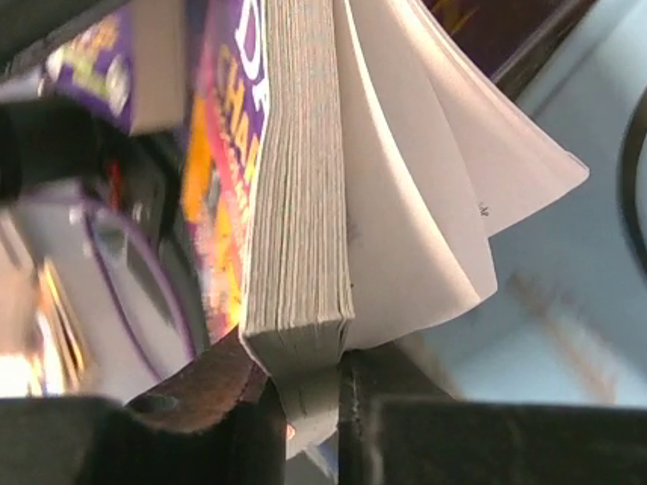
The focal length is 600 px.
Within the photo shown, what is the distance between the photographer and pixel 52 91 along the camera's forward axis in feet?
1.272

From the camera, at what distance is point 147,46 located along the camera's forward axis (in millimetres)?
266

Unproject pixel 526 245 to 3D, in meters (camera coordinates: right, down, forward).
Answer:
(0.060, 0.001, 0.173)

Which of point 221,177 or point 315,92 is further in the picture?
point 221,177

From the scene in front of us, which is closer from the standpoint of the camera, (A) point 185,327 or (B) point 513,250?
(B) point 513,250

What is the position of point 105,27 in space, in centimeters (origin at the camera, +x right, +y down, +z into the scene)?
(-10.3, -10.1, 27.8)

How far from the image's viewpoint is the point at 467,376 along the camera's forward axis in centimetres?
20.6

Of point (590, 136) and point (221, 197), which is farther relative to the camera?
point (221, 197)

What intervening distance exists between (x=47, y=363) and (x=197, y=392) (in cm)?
66.0

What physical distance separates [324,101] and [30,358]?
745mm

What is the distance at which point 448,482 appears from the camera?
0.104 ft

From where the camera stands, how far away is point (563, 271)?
16.5 cm

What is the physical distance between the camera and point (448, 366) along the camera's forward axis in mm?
213

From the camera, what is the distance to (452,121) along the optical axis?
0.386 ft

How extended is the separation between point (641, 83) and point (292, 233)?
97mm

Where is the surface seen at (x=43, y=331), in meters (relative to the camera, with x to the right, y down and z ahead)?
(-0.305, 0.097, 0.656)

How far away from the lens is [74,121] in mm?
386

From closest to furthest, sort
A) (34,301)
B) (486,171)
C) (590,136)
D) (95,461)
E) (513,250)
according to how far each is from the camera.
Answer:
(95,461), (486,171), (590,136), (513,250), (34,301)

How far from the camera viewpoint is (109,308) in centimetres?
50.9

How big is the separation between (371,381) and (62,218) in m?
0.520

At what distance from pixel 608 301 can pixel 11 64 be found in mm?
165

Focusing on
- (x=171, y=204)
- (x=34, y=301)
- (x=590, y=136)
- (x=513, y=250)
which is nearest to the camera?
(x=590, y=136)

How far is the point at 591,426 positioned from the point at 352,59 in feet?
0.258
